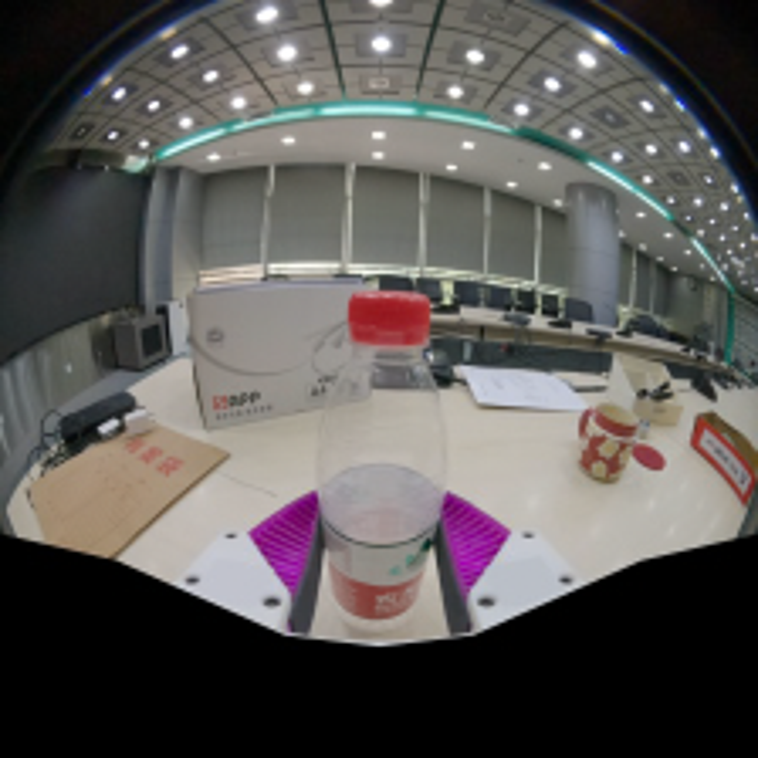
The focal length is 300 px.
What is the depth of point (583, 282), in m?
3.486
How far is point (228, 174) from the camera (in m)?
3.681
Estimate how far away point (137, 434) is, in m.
0.362
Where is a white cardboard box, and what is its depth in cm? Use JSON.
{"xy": [272, 360], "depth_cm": 44.3}
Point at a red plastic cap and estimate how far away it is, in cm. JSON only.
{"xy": [390, 323], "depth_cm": 10.0}
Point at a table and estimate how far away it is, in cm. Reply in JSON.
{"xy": [543, 458], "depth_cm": 38.1}
